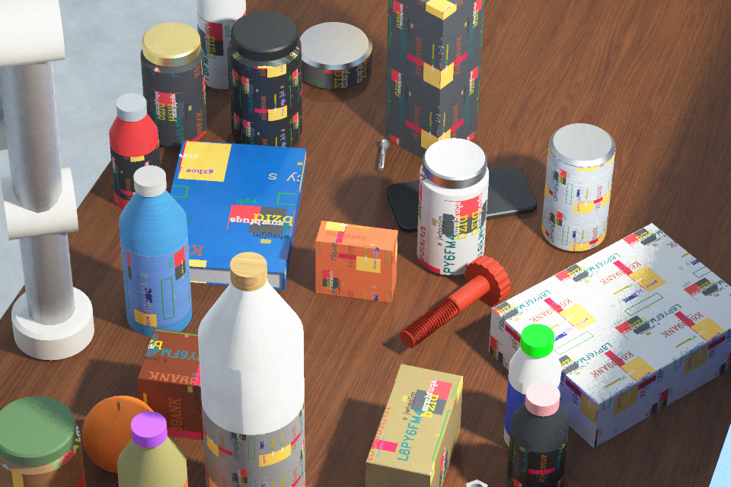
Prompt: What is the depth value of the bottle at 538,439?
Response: 6.6 ft

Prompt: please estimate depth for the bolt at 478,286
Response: 7.4 ft

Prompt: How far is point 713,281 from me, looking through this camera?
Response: 7.2 ft

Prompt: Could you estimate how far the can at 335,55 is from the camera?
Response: 8.2 ft

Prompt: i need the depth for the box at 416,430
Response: 6.7 ft

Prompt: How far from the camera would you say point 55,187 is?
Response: 6.8 ft

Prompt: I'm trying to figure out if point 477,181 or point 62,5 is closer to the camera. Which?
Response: Point 477,181

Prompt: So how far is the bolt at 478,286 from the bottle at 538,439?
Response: 0.9 ft

